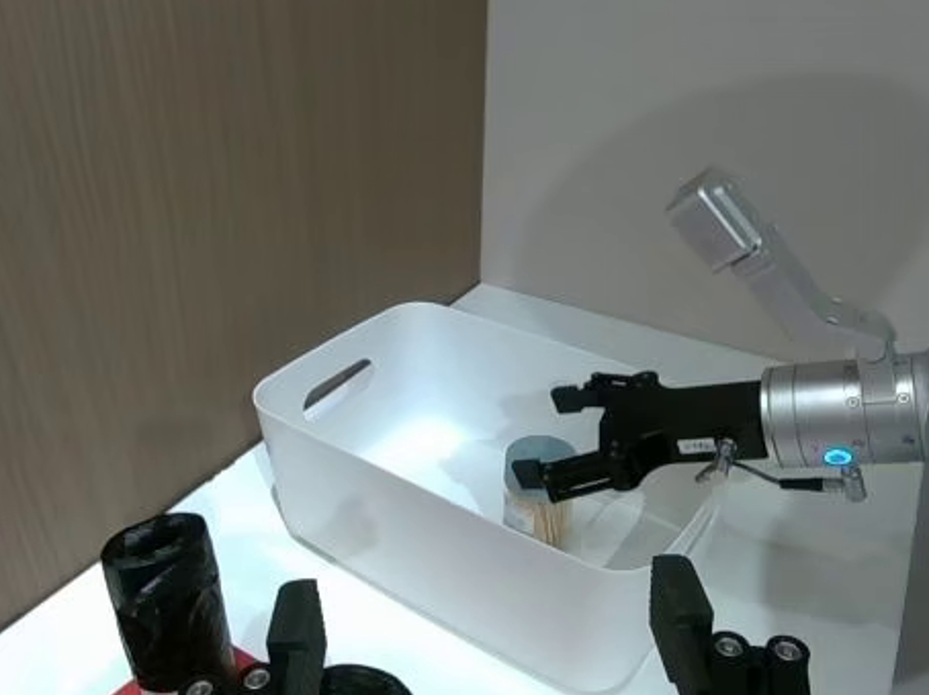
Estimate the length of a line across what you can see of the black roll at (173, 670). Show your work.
Real span ≈ 4.6 cm
Edge pixels: (135, 680), (232, 655)
Apparent span = √((232 - 135)² + (680 - 655)²) = 100 px
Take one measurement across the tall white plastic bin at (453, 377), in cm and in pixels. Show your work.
Real span ≈ 22.0 cm
Edge pixels: (407, 604), (546, 340)
Apparent span = √((546 - 407)² + (604 - 340)²) = 298 px
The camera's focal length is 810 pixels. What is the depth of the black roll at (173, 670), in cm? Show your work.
Depth = focal length × real span / apparent span = 810 × 4.6 / 100 = 37.3 cm
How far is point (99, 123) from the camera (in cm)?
48.7
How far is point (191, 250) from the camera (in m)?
0.578
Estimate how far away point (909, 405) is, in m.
0.397
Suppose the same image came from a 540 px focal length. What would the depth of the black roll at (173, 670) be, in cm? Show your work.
Depth = focal length × real span / apparent span = 540 × 4.6 / 100 = 24.8 cm
